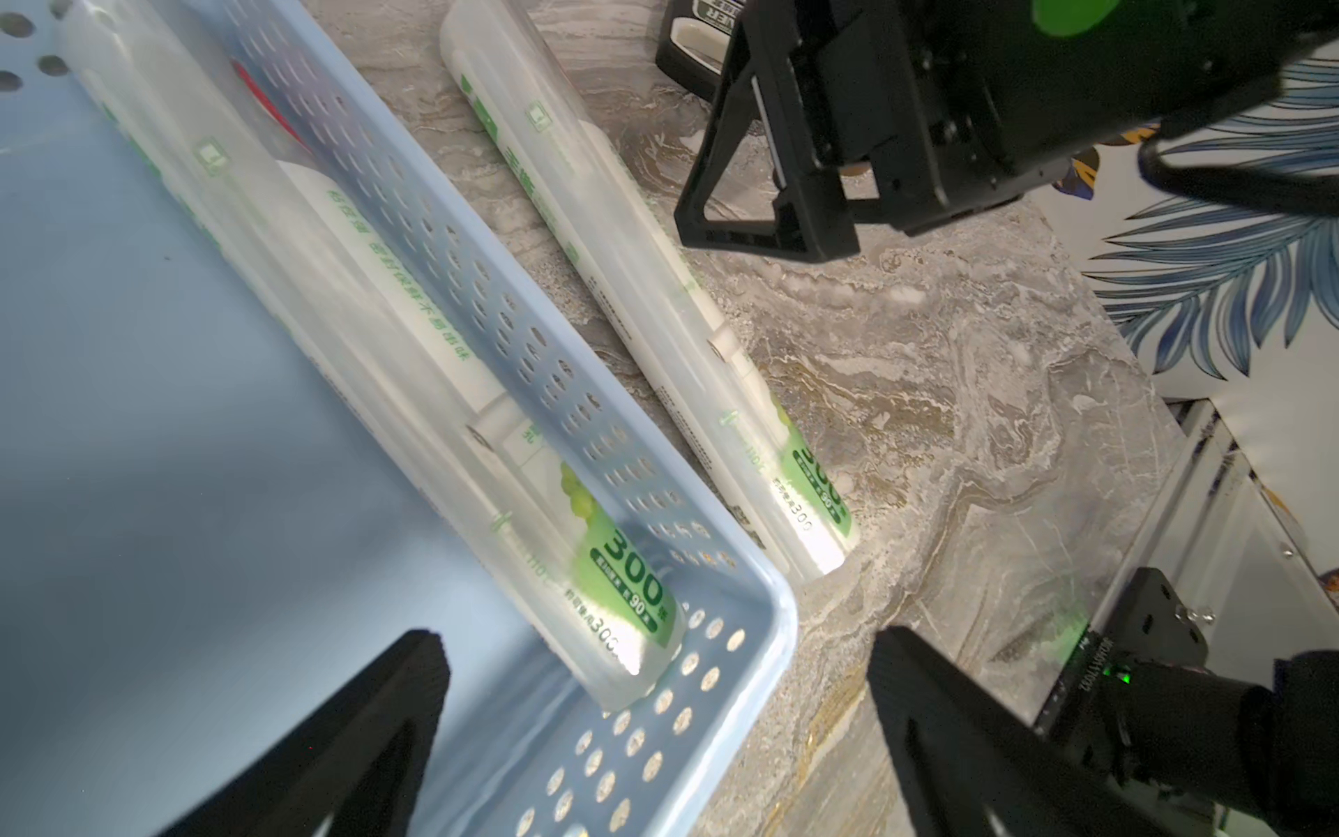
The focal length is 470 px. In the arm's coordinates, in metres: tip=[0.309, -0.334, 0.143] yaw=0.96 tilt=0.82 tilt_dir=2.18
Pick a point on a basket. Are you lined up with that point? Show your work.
Basket: at (541, 765)
Where the gripper would land, going straight down: (581, 610)
Error right in the picture ≈ -0.006 m
Error up in the picture ≈ -0.058 m
Picture right, in the arm's axes = (cos(yaw), sin(yaw)) = (cos(0.96), sin(0.96)) = (0.574, 0.819)
Picture up, in the arm's axes = (-sin(yaw), cos(yaw)) = (-0.819, 0.574)
Move = error right × picture right + error up × picture up = -0.006 × (0.574, 0.819) + (-0.058) × (-0.819, 0.574) = (0.044, -0.038) m
Target = tip + move = (0.309, -0.334) + (0.044, -0.038) = (0.353, -0.372) m
Distance to move = √(0.044² + (-0.038)²) = 0.058 m
Lined up (within 0.02 m)? 0.058 ≥ 0.02, so no
